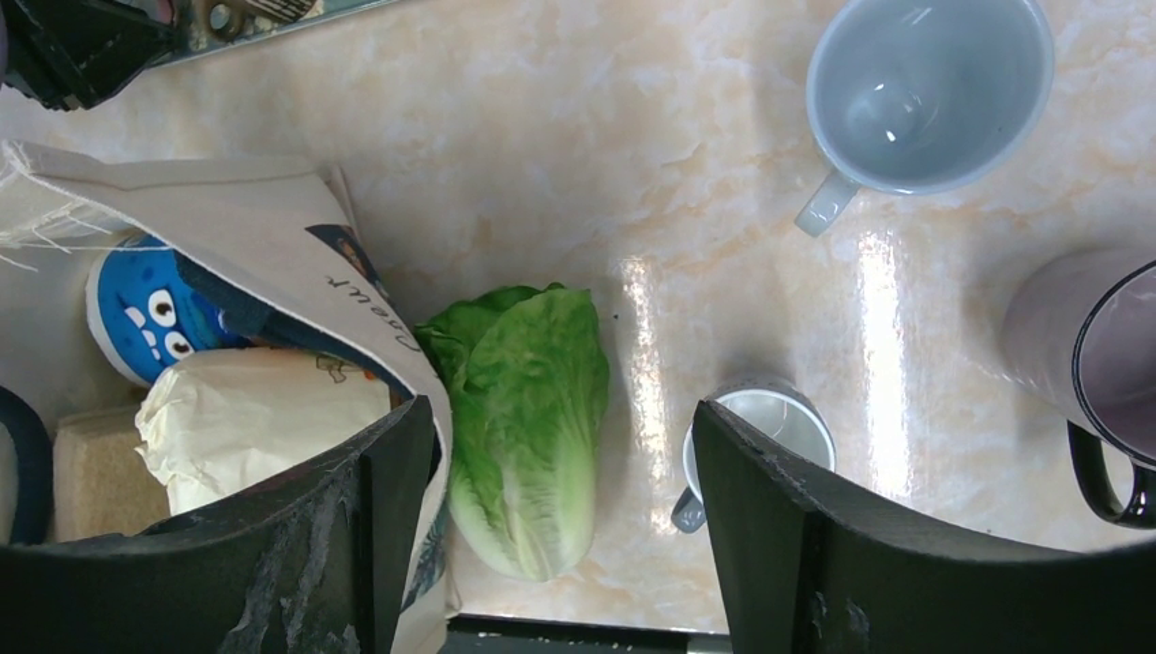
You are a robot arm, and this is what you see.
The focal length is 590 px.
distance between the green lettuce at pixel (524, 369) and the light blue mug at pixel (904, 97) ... 9.3 inches.
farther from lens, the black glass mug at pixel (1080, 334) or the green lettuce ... The green lettuce.
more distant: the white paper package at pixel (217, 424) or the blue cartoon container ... The blue cartoon container.
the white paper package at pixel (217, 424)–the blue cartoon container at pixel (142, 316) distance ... 5.0 inches.
